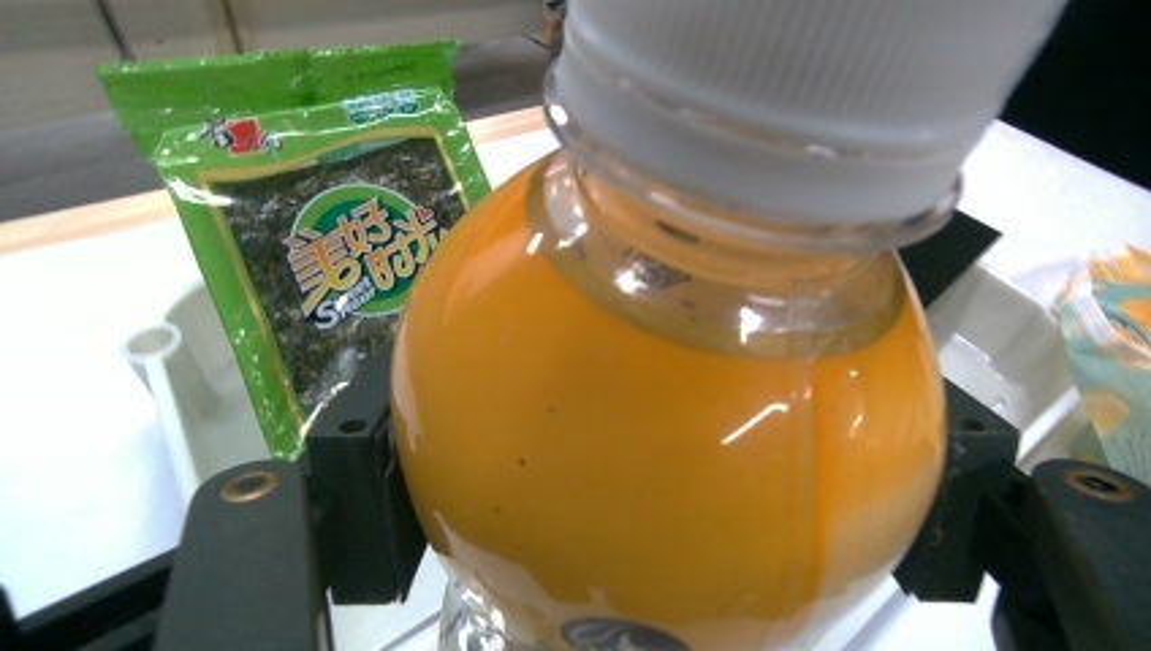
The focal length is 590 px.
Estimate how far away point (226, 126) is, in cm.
19.8
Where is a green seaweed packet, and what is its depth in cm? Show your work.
Location: (305, 142)
Endpoints: (199, 262), (469, 139)
Size in the image = √((469 - 199)² + (262 - 139)²) = 297 px
Actual size ≈ 10.6 cm
Depth = focal length × actual size / size in the image = 590 × 10.6 / 297 = 21.1 cm
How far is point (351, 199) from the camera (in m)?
0.213
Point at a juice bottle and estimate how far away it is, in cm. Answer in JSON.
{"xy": [669, 397], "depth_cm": 5.7}
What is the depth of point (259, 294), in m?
0.192
